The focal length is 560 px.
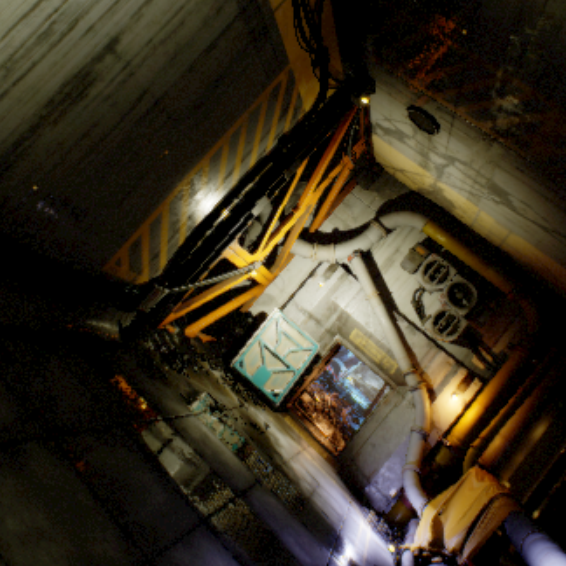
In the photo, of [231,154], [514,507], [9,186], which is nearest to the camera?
[9,186]

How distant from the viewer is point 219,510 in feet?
24.5

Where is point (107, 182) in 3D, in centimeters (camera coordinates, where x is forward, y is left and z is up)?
(724, 230, 136)

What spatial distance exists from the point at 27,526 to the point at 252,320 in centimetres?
1175

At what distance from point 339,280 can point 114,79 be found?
10547 mm

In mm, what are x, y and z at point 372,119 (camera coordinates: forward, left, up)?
(13466, -2257, 4141)

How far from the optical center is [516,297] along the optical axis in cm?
1461

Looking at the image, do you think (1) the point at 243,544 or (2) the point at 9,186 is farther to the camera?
(1) the point at 243,544

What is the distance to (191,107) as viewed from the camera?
7.47m

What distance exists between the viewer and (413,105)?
11132 mm

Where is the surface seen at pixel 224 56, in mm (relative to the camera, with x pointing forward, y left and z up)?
(7224, 793, 3107)

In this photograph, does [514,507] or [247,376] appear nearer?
[514,507]

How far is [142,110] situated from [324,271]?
968 cm

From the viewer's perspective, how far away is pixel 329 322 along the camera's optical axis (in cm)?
1597

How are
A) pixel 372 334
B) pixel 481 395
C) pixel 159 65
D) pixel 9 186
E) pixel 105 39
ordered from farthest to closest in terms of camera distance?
1. pixel 372 334
2. pixel 481 395
3. pixel 159 65
4. pixel 9 186
5. pixel 105 39

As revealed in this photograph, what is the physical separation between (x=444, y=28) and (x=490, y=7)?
1173 millimetres

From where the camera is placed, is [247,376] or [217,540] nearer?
[217,540]

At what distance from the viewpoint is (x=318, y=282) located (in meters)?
15.6

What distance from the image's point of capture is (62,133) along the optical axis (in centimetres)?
601

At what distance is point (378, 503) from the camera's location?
577 inches

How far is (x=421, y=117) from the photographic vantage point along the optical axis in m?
11.2

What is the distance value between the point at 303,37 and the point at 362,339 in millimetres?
9324

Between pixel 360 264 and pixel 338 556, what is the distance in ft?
25.3
